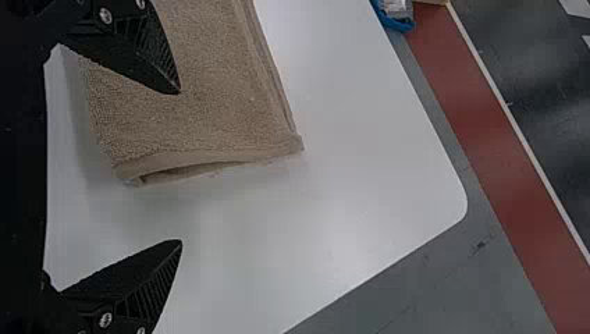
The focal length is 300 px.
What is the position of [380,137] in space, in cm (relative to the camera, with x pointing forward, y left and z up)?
(37.3, -10.0, 3.5)

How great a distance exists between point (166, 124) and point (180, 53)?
0.079 m

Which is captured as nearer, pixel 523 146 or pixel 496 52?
pixel 523 146

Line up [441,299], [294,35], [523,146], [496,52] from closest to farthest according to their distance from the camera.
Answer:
[294,35]
[441,299]
[523,146]
[496,52]

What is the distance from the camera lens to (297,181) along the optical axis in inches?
11.55

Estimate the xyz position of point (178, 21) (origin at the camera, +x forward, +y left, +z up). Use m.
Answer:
(0.290, 0.117, 0.139)

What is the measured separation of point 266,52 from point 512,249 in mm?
2154

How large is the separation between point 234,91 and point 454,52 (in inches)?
104.54

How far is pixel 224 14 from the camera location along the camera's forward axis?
320mm

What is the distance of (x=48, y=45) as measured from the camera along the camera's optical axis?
9.9cm

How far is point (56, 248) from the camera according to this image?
190 mm

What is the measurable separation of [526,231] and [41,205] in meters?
2.511

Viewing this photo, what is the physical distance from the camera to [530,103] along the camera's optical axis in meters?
2.787

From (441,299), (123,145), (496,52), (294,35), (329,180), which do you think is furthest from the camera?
(496,52)

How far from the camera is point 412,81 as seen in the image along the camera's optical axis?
1993 mm

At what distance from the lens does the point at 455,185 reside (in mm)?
412

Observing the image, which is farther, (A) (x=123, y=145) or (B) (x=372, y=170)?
(B) (x=372, y=170)

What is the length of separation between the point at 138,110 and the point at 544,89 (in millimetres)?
3970

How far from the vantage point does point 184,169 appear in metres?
0.234

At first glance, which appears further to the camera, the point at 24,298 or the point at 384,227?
the point at 384,227

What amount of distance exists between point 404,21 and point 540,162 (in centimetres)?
163.3

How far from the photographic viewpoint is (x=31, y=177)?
0.094m

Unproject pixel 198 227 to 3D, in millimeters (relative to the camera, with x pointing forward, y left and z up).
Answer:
(235, 79, -48)
